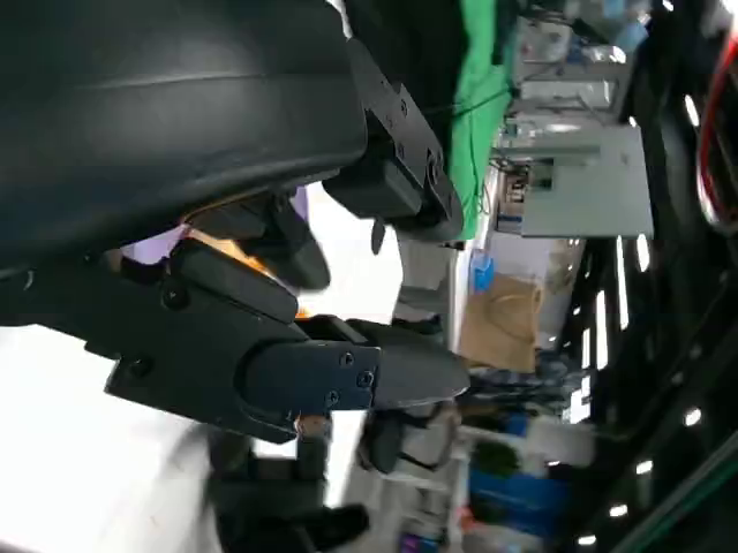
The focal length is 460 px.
range to the surface at 180,440: 0.3 m.
real distance the surface at 531,249 to the surface at 646,283: 1.5 m.
distance from camera to the surface at 544,89: 4.9 m.
larger camera distance the surface at 647,438 or the surface at 531,249: The surface at 531,249.
depth to the surface at 544,113: 4.8 m.
depth to the surface at 607,257: 4.8 m.
